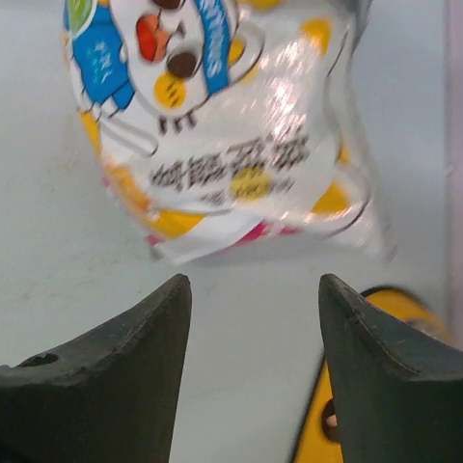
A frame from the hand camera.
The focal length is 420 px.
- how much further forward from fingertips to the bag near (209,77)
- 15.9 cm
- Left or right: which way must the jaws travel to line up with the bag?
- left
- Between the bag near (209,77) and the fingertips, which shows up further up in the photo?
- the bag near (209,77)
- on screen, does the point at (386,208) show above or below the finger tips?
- above
